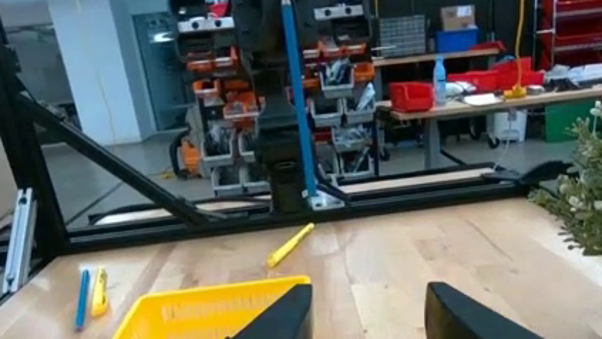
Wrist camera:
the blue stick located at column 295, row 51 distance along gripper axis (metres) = 0.361
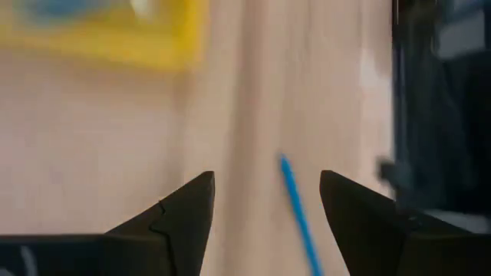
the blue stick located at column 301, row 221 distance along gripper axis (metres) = 0.103
